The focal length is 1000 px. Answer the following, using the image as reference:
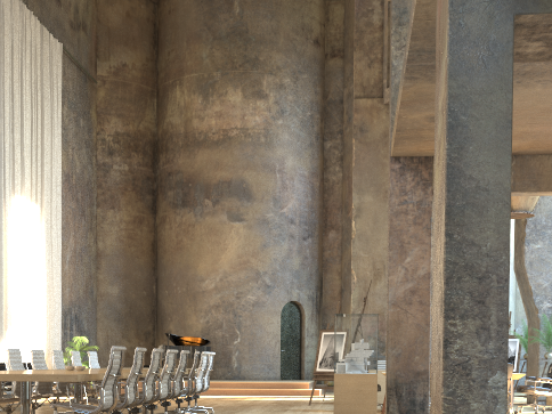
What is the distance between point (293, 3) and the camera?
1185 inches

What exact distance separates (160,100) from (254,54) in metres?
3.34

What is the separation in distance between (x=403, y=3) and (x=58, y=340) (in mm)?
13197

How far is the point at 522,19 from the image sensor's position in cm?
739

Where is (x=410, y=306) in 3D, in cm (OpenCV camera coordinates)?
(195, 143, 1465)

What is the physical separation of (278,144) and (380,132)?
744cm

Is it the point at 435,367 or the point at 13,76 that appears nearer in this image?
the point at 435,367

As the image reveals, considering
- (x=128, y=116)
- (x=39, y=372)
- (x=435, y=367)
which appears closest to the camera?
(x=435, y=367)

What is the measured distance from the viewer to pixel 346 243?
98.1ft

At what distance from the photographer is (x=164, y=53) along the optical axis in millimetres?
30671

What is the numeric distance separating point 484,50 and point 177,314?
22.5 metres

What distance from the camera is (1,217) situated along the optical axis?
20.9 m

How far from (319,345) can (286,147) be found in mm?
10215

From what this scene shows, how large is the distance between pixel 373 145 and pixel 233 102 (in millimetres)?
7976

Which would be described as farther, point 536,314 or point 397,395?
point 536,314

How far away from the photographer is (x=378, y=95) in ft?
73.3

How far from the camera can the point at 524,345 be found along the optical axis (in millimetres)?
22570

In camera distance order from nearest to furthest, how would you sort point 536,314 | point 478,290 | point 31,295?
point 478,290
point 536,314
point 31,295

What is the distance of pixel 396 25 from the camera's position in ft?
50.1

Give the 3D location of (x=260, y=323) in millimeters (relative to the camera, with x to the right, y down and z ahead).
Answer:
(-430, 3256, 28326)

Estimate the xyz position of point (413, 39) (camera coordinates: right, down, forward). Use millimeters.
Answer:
(1255, -1497, 9736)

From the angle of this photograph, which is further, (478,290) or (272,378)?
(272,378)

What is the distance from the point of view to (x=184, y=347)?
26832 millimetres
